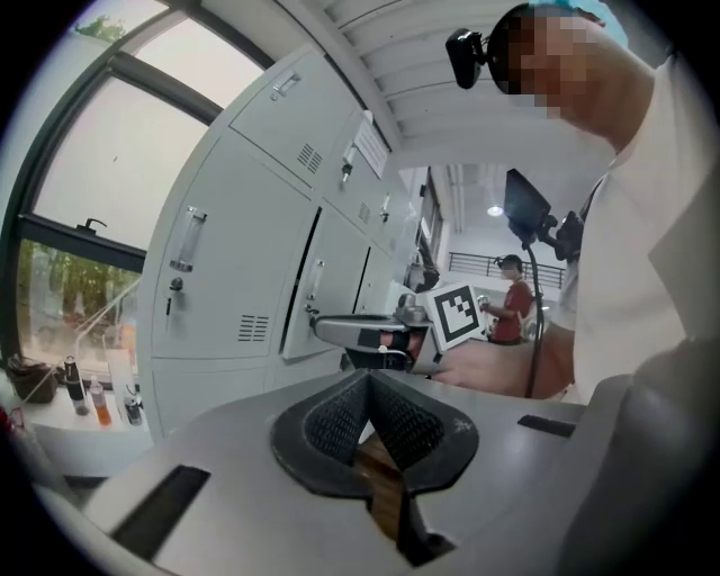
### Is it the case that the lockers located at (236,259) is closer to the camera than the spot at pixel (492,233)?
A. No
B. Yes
B

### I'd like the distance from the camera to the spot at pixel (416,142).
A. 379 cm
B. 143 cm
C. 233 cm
B

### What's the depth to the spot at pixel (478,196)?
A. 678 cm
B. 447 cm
B

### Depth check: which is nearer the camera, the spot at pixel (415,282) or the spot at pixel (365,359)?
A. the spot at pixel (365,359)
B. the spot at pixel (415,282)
A

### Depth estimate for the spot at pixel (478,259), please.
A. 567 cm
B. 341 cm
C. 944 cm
A

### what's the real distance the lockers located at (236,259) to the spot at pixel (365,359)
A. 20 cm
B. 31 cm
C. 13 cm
B

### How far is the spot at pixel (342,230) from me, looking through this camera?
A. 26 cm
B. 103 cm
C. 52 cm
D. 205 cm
C

